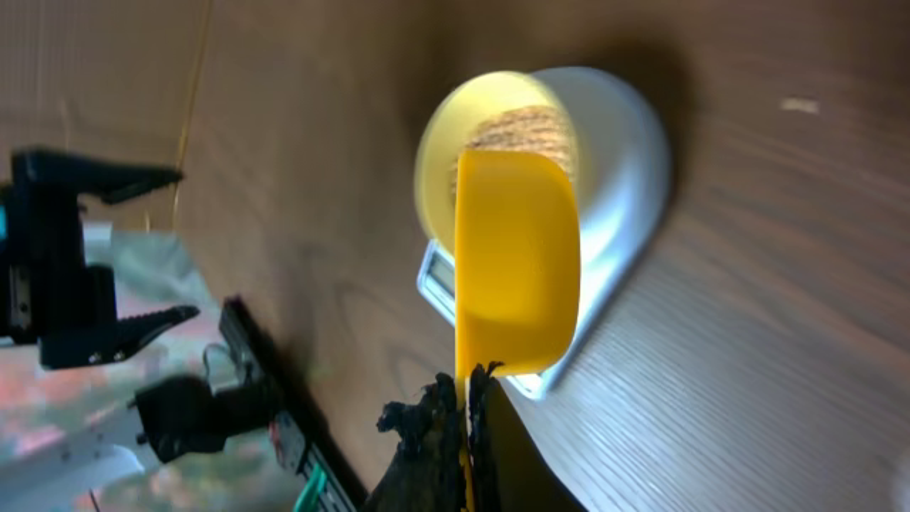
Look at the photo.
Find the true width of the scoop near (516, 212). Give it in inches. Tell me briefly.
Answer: I'd put it at 1.2 inches.
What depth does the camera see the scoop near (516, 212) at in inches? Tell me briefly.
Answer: It's 4.3 inches away.
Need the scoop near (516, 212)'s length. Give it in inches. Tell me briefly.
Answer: It's 2.2 inches long.
